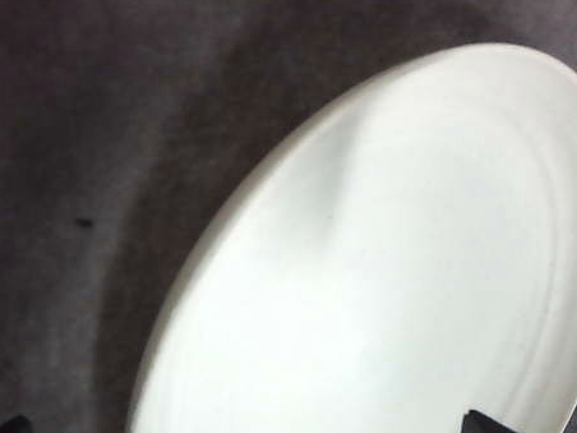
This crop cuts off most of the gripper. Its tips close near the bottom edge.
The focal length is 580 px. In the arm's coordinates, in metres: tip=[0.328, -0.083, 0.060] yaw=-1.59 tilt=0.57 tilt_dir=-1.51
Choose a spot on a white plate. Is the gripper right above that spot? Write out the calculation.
White plate: pixel (409, 270)
Going straight down, the gripper lands at: (183, 371)
Gap right in the picture: about 0.084 m
Gap up in the picture: about 0.013 m
Picture right, in the arm's axes = (cos(yaw), sin(yaw)) = (cos(-1.59), sin(-1.59)) = (-0.019, -1.000)
Picture up, in the arm's axes = (-sin(yaw), cos(yaw)) = (1.000, -0.019)
Move = gap right * picture right + gap up * picture up = 0.084 * (-0.019, -1.000) + 0.013 * (1.000, -0.019) = (0.011, -0.084) m
Goal = tip + move = (0.328, -0.083) + (0.011, -0.084) = (0.339, -0.167) m
Length of the move = sqrt(0.011^2 + (-0.084)^2) = 0.085 m
Lined up (within 0.02 m)? 0.085 >= 0.02, so no
